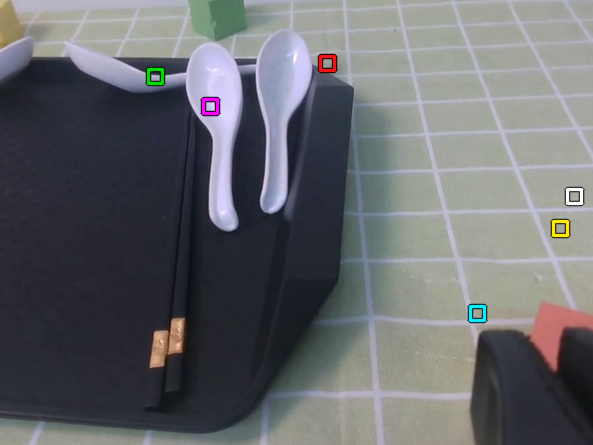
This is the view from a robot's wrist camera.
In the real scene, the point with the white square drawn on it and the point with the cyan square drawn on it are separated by 4 in, point to point.
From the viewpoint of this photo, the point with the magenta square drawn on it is 17 in away.
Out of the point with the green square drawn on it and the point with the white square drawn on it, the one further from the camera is the point with the green square drawn on it.
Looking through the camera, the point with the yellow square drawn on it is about 13 in away.
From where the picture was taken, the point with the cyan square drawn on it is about 12 in away.
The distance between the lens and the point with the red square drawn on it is 19 in.
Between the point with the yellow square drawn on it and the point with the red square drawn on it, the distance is 9 in.
